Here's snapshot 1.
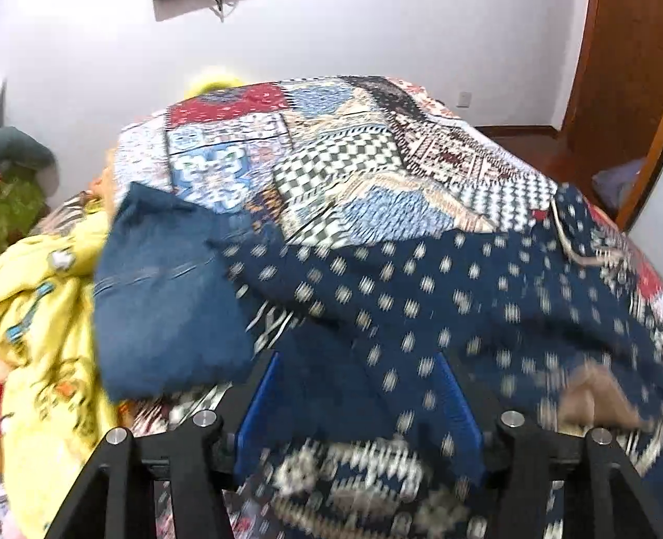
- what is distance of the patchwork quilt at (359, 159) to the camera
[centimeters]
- Approx. 43 cm
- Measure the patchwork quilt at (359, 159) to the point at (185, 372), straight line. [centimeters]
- Approx. 35 cm
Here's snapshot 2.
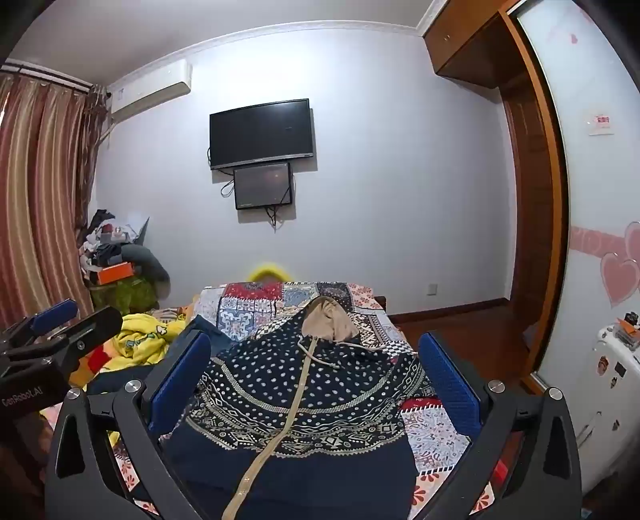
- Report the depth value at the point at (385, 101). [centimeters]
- Approx. 147 cm
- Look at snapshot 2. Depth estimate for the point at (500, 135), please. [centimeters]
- Approx. 148 cm
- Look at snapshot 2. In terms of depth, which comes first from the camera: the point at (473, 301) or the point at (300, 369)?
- The point at (300, 369)
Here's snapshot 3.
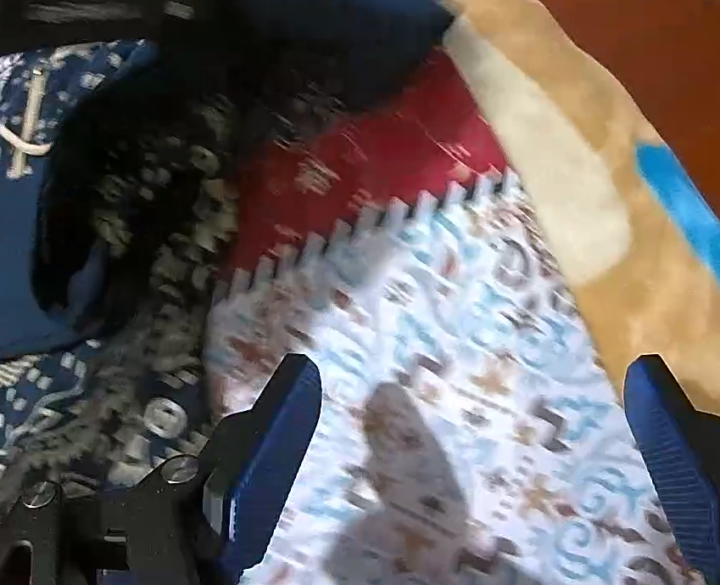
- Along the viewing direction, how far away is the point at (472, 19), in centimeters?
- Approx. 22 cm
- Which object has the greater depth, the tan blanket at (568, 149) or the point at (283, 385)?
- The tan blanket at (568, 149)
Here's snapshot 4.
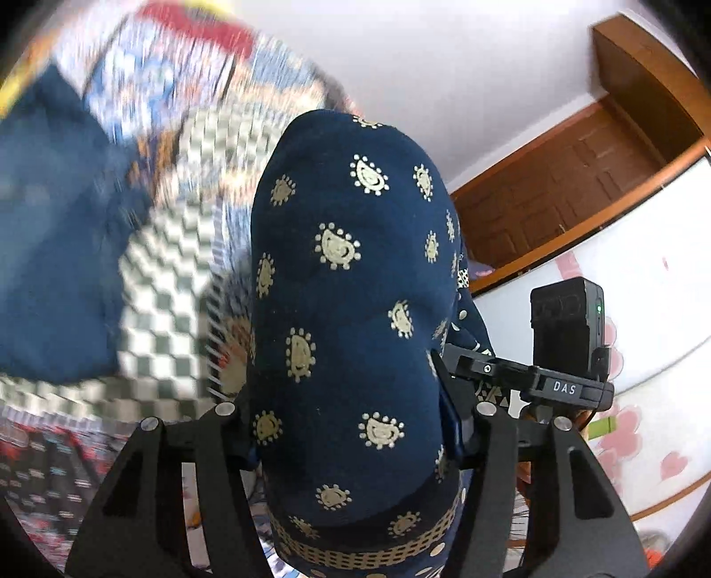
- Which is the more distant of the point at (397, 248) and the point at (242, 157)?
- The point at (242, 157)
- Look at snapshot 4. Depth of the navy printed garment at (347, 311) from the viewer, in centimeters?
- Approx. 8 cm
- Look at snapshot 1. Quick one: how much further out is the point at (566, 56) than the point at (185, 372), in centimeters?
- Approx. 103 cm
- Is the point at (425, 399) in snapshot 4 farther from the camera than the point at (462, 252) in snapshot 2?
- Nope
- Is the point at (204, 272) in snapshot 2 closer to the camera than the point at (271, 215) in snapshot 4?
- Nope
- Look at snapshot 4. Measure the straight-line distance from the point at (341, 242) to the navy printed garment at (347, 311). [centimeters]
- Approx. 2 cm
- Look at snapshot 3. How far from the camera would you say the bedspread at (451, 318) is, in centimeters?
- Approx. 15 cm
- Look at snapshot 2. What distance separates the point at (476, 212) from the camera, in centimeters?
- Approx. 165 cm
